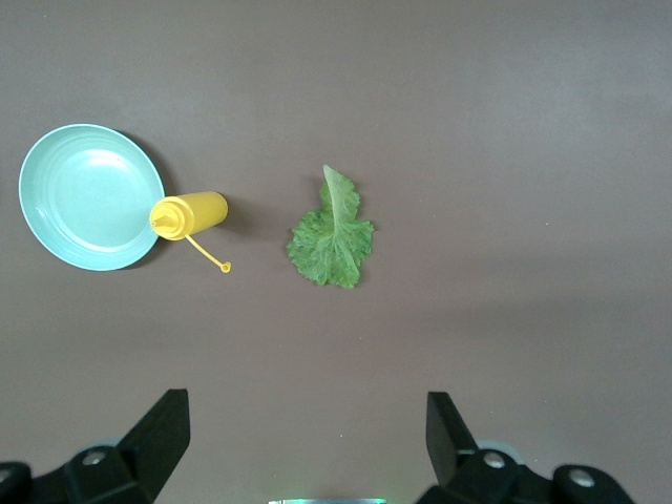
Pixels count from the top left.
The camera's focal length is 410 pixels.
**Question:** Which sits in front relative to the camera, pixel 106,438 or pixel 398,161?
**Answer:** pixel 398,161

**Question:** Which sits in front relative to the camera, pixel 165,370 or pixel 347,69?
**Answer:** pixel 347,69

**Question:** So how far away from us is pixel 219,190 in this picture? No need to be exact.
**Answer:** ~569 mm

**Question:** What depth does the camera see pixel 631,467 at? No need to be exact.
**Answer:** ~651 mm

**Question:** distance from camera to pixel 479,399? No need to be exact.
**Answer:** ~629 mm

